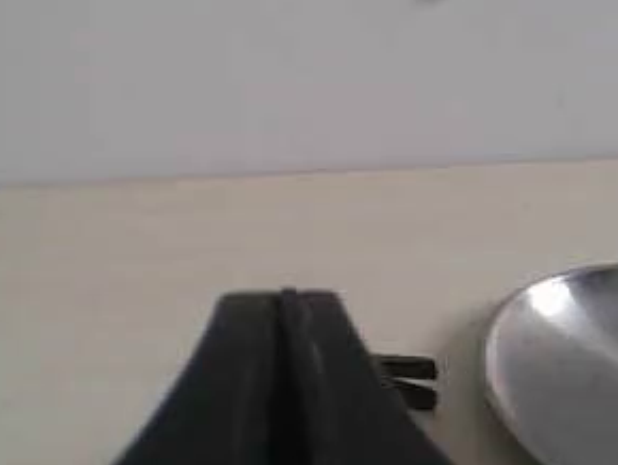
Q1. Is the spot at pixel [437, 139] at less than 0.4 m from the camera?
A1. no

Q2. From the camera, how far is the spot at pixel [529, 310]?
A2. 0.537 m

